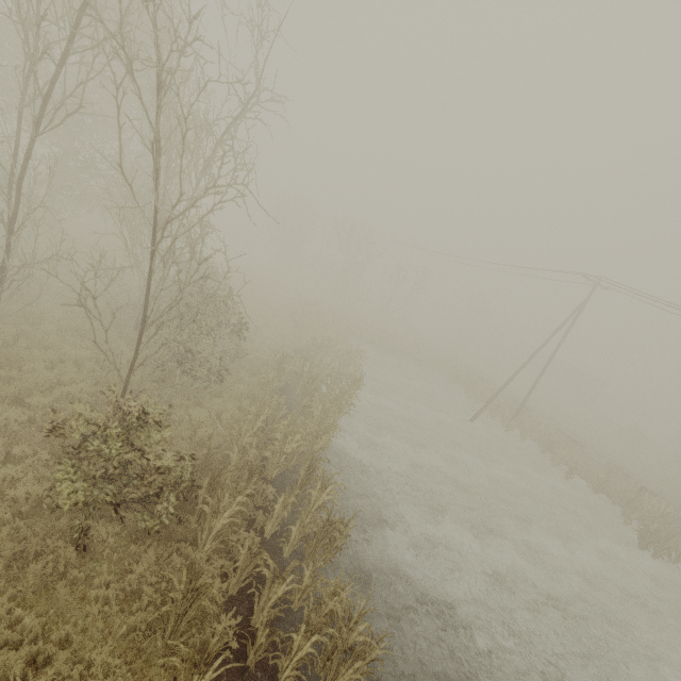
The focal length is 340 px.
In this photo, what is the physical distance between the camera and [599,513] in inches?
759

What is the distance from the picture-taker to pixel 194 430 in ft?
35.9

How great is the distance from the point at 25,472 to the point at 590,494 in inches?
1073

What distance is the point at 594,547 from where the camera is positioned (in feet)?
51.1

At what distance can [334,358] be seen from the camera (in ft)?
64.5

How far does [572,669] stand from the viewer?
8938 millimetres

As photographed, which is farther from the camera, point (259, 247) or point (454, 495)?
point (259, 247)

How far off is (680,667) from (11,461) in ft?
65.3

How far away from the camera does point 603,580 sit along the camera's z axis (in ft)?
44.2

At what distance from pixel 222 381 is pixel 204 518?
20.8 ft

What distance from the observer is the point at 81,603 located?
573 cm

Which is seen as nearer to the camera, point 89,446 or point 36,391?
point 89,446

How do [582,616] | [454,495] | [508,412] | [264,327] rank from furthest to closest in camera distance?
[508,412] > [264,327] > [454,495] > [582,616]

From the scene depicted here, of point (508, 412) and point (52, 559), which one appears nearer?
point (52, 559)

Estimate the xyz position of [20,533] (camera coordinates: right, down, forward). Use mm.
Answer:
(-5840, 3527, 6219)

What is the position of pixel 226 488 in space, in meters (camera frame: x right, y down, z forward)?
(-2.53, 3.29, 7.54)

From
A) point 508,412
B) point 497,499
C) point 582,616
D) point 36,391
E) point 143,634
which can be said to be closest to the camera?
point 143,634

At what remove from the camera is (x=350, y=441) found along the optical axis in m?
14.8

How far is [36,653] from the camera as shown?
499cm

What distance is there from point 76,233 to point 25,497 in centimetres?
2355

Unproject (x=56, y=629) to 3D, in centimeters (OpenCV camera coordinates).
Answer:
(-440, 448, 528)

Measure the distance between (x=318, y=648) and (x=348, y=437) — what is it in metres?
8.48
